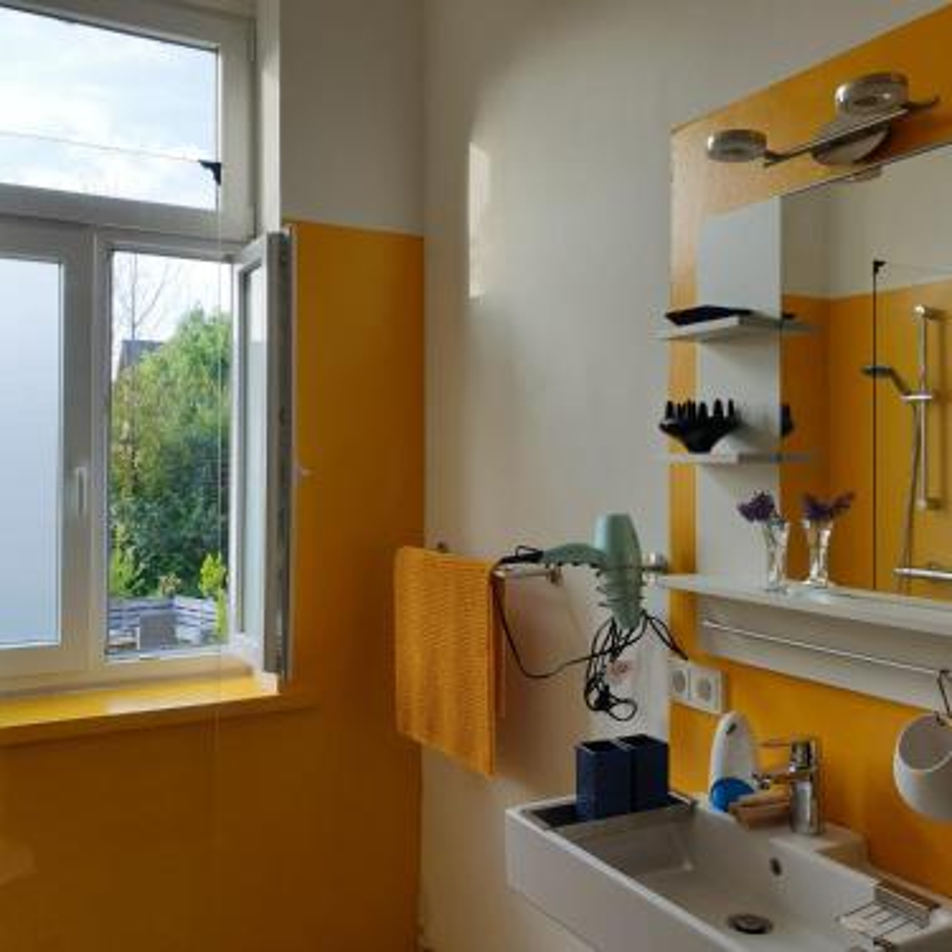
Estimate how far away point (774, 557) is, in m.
1.72
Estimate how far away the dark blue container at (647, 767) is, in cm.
180.9
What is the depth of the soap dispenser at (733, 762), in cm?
173.9
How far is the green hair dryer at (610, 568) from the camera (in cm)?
192.9
